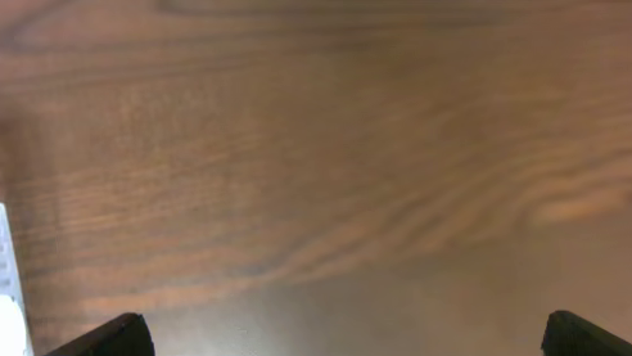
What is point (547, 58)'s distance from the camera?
0.399m

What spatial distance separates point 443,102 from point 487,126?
1.88 inches

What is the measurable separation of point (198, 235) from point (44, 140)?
0.151m

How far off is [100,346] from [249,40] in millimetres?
343

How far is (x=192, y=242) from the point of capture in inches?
14.09

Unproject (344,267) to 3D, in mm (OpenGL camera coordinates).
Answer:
(26, -79, -363)

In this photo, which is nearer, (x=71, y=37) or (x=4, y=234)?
(x=4, y=234)

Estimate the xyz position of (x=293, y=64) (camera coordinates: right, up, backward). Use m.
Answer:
(-0.020, 0.102, -0.383)

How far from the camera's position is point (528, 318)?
36.6 centimetres

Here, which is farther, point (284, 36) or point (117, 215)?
point (284, 36)

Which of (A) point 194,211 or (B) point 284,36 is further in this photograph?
(B) point 284,36

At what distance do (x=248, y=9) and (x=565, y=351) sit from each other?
14.77 inches

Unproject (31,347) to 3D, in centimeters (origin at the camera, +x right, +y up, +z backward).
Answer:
(-22.6, -13.5, -33.7)

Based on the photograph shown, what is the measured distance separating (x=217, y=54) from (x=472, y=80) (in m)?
0.236

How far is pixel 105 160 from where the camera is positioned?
1.188 feet

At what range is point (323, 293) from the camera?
0.359 metres

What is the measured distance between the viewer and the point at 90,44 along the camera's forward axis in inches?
14.72

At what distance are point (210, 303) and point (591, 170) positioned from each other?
37.6cm

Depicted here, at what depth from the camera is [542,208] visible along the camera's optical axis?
0.380m

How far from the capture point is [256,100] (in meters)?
0.376

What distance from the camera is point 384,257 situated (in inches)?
14.40
